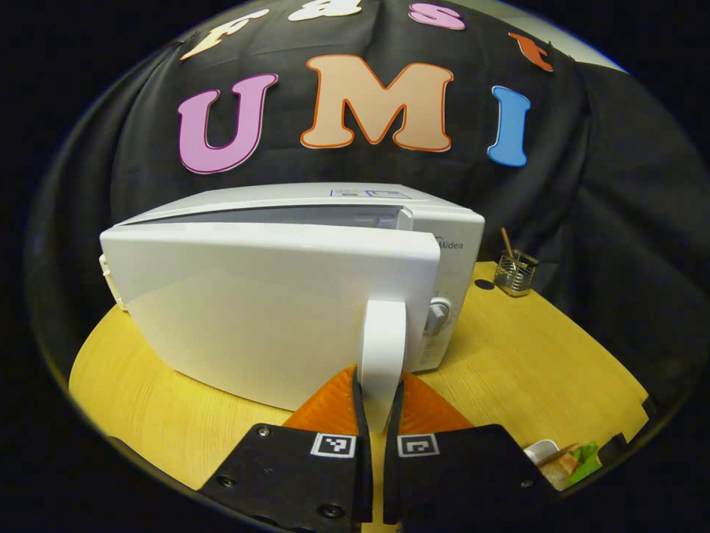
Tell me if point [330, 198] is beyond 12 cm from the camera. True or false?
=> True
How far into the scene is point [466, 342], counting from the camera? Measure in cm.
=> 35.4 cm
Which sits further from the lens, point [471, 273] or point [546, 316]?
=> Point [546, 316]
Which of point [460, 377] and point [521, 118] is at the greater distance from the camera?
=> Point [521, 118]
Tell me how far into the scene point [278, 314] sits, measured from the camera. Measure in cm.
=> 14.1 cm
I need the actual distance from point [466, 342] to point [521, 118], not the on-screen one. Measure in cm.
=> 72.9 cm
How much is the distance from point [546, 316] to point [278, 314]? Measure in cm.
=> 56.0 cm
